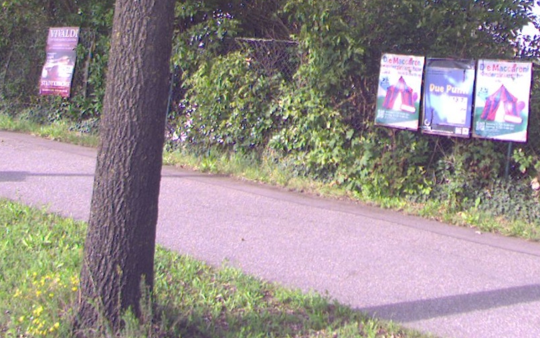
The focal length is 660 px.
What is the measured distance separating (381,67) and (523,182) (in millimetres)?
2599

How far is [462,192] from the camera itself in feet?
24.3

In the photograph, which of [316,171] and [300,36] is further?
[300,36]

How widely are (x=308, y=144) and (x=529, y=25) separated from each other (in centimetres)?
316

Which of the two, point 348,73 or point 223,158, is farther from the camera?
point 223,158

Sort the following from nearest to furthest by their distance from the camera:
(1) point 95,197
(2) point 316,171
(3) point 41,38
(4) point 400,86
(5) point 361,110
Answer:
(1) point 95,197
(4) point 400,86
(2) point 316,171
(5) point 361,110
(3) point 41,38

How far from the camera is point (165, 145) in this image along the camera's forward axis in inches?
136

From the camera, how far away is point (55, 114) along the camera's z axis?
464 inches

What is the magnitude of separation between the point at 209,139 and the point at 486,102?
4070mm

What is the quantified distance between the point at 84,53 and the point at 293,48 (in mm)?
4245

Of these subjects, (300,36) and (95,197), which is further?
(300,36)

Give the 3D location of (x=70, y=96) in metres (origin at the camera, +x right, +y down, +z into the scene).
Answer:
(-3.43, -1.23, 11.67)

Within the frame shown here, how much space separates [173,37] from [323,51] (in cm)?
523

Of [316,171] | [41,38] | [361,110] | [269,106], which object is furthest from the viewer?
[41,38]

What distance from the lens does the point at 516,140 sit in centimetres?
714

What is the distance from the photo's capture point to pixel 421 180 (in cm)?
780

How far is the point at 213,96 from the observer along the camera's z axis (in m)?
9.11

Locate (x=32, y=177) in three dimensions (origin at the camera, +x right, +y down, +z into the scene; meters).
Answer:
(-2.67, 0.08, 7.73)

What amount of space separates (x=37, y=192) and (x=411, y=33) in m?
4.55

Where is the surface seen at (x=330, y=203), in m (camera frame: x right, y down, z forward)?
(0.70, 0.38, 7.63)

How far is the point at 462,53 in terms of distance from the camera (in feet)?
24.6

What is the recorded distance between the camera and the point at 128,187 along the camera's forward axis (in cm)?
758

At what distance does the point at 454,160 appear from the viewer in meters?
7.94
